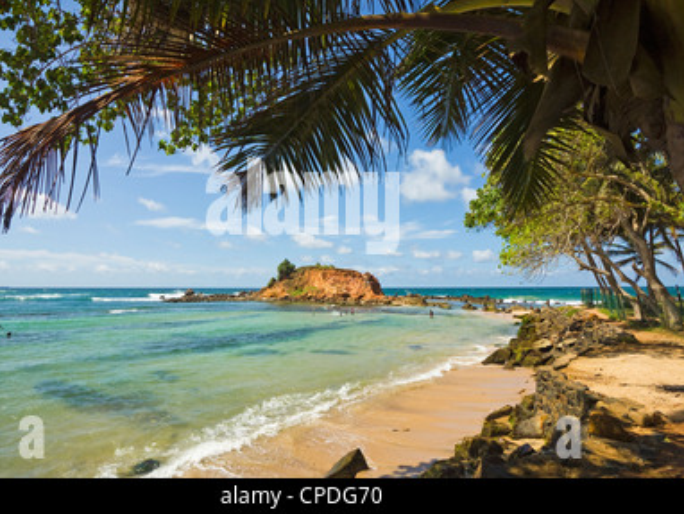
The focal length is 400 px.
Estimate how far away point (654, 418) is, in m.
5.035
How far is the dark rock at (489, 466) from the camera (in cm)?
355.9
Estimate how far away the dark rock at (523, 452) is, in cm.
434.0
